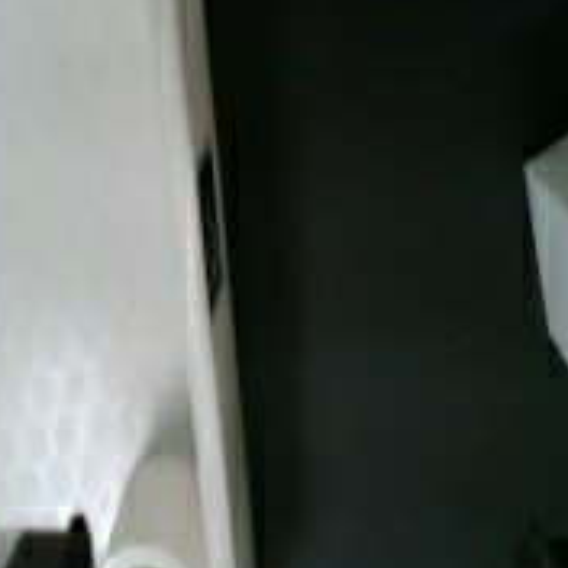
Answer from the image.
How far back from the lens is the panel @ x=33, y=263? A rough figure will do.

150 mm

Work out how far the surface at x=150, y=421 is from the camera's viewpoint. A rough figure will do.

159 mm

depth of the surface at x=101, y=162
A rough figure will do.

142 mm

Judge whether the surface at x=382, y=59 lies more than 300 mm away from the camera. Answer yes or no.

no

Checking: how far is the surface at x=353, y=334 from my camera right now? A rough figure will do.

153 mm

